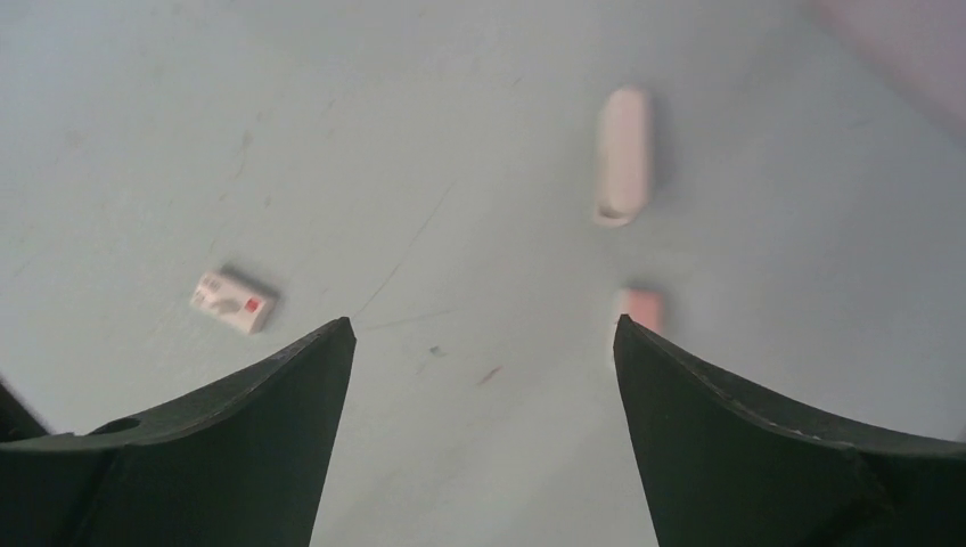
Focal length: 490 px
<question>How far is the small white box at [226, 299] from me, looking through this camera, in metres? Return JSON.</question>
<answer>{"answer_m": 0.388}</answer>
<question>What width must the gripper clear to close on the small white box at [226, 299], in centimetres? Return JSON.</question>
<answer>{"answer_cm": 3.5}</answer>
